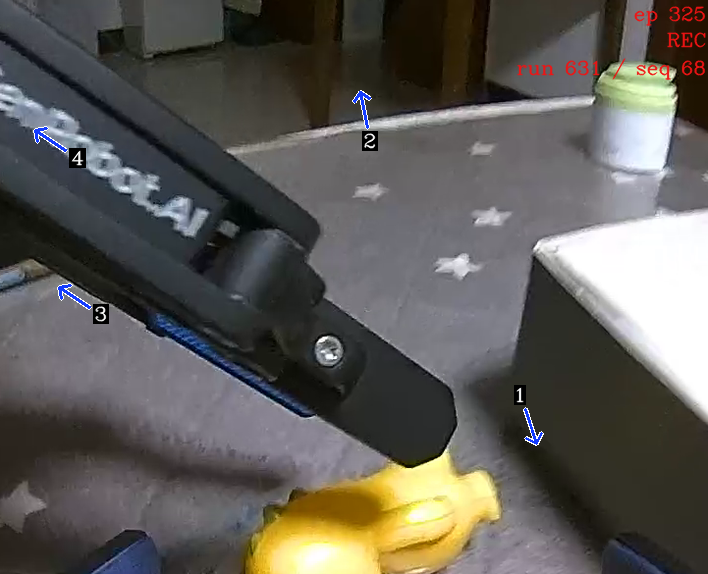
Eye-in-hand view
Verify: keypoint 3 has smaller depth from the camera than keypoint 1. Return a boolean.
False

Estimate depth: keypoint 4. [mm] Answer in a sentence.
Keypoint 4 appears at a camera distance of 76 mm.

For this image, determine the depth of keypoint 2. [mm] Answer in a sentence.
The estimated depth of keypoint 2 from the camera is 3272 mm.

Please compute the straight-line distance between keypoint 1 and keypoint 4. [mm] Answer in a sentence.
Between keypoint 1 and keypoint 4, the distance is 199 mm.

